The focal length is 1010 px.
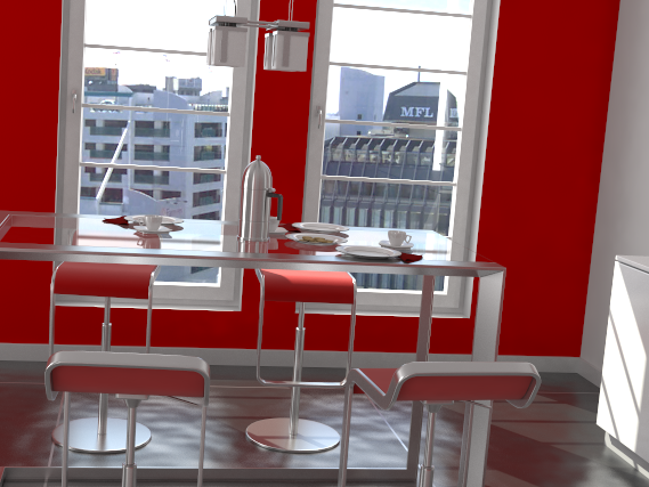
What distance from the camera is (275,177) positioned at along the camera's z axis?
5.40 m

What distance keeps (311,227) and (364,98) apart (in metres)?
1.89

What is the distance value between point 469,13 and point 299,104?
3.58ft

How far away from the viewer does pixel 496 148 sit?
5.61 meters

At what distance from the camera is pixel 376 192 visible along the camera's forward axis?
5.65m

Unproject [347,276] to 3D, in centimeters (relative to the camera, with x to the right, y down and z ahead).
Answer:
(10, 14, 431)

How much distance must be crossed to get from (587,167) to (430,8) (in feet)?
4.12

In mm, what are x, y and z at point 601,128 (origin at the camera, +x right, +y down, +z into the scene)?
(1549, -645, 5703)

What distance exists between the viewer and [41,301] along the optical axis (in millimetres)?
5266

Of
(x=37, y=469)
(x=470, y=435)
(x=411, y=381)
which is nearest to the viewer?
(x=411, y=381)

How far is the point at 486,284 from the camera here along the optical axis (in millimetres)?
3300

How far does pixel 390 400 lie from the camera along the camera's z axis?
8.53 ft

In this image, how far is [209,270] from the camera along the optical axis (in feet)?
18.2

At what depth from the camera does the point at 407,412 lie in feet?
16.2

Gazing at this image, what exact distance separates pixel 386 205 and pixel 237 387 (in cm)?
134

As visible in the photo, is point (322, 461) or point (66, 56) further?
point (66, 56)

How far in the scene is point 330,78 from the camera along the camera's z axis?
18.0 ft

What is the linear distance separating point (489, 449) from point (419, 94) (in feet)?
6.79

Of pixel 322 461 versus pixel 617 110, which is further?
pixel 617 110

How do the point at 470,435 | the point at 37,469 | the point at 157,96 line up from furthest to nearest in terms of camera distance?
the point at 157,96, the point at 37,469, the point at 470,435

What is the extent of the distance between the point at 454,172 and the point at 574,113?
734 mm

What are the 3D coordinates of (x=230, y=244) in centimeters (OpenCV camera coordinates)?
(-31, 0, 329)

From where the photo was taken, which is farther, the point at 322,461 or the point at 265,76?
the point at 265,76
